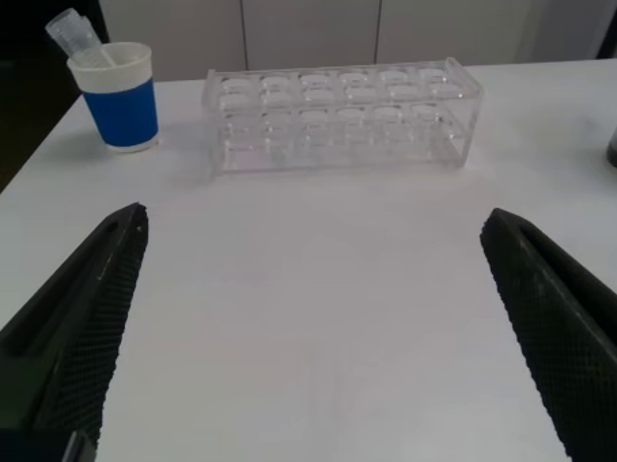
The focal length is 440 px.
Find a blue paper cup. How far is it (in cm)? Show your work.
Position in the image: (116, 87)
Edge pixels: (108, 43), (118, 151)
Apparent span = √((118 − 108)² + (151 − 43)²) = 108 px
True span ≈ 10.9 cm
Distance from the camera = focal length × true span ÷ apparent span = 440 × 10.9 ÷ 108 = 44.4 cm
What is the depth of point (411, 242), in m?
0.334
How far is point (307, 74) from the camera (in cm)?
41.5
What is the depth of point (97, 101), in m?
0.420
